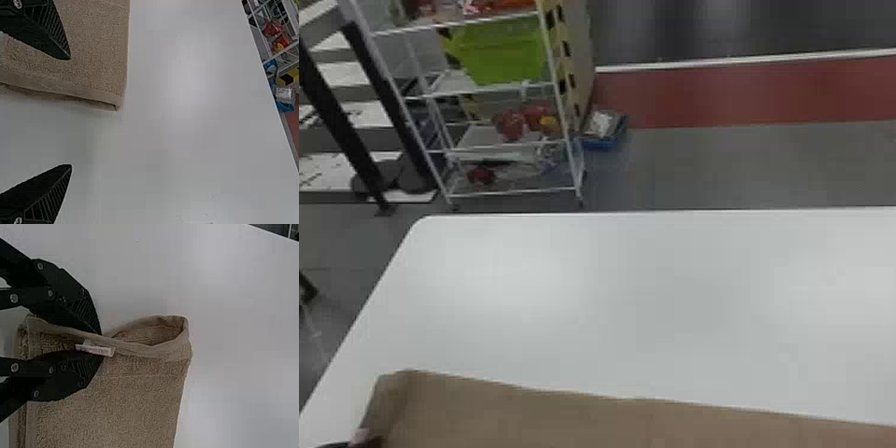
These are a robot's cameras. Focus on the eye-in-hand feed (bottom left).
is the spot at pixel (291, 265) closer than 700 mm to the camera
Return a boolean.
true

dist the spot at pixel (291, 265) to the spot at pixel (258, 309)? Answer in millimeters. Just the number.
88

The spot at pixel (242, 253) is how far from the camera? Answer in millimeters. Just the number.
235

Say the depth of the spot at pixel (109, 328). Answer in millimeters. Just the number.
194

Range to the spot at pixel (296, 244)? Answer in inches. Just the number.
10.6

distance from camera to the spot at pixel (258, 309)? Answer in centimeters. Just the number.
26.6

